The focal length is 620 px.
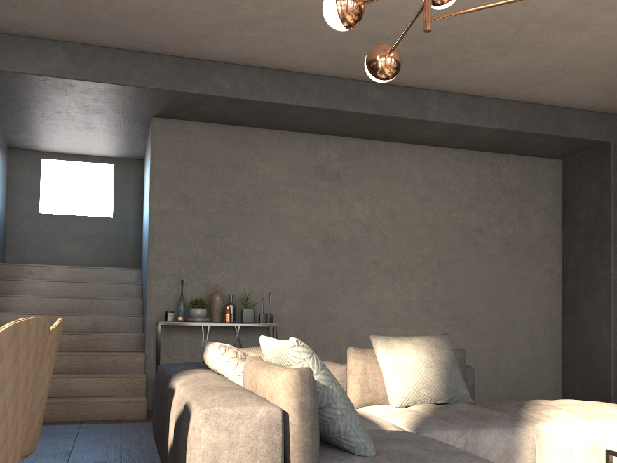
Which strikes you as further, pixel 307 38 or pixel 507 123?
pixel 507 123

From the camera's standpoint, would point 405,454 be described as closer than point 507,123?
Yes

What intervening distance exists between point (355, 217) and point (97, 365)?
2927 millimetres

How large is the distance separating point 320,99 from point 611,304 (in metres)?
3.62

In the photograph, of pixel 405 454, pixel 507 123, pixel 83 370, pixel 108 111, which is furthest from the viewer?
pixel 507 123

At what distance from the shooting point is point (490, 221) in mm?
6930

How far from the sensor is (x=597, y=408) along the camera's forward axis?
3.51 m

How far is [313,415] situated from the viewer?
1883mm

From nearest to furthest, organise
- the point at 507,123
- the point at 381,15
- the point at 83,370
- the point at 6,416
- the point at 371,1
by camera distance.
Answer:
1. the point at 6,416
2. the point at 371,1
3. the point at 381,15
4. the point at 83,370
5. the point at 507,123

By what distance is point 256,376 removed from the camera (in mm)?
2211

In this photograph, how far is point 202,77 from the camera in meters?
5.41

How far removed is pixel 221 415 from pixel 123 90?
13.6 ft

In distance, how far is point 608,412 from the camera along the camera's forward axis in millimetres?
3351

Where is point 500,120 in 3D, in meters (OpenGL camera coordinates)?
(1.87, 1.07, -6.24)

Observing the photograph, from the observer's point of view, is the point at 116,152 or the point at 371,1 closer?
the point at 371,1

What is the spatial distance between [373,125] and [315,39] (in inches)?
52.3

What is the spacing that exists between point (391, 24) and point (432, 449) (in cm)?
348

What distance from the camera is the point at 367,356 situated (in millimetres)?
3657

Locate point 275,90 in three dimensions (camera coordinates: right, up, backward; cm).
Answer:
(-29, 122, -559)

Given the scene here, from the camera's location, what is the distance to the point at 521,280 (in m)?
6.95

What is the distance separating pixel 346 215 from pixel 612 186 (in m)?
2.77

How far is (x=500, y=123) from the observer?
20.5ft

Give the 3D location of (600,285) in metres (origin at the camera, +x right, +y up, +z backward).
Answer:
(3.06, -0.57, -6.55)
